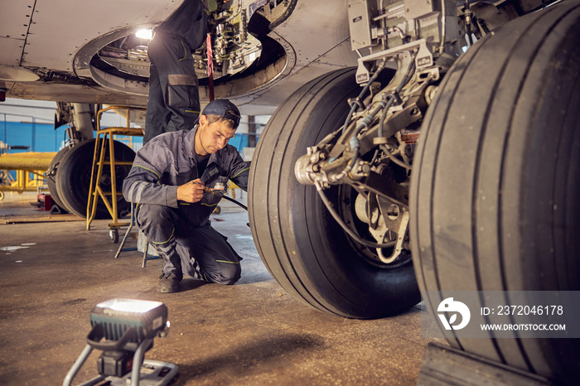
(1) Determine the distance from the large black tire seen at [308, 220] to the navy baseball cap seen at [223, 110].
(1) 1.08 m
(2) 1.88 m
(3) 3.26 m
(4) 0.62 m
Solution: 1
(2) Is the navy baseball cap seen at [223, 110] or the large black tire seen at [308, 220] the nearer one?
(1) the large black tire
(2) the navy baseball cap
Solution: 1
(3) What is the depth value of the surface at [563, 252]?
(1) 2.03 m
(2) 0.75 m
(3) 1.24 m
(4) 0.46 m
Solution: 1
(4) I want the one farther from the camera, the surface at [375, 310] or the surface at [545, 176].
(1) the surface at [375, 310]
(2) the surface at [545, 176]
Solution: 1
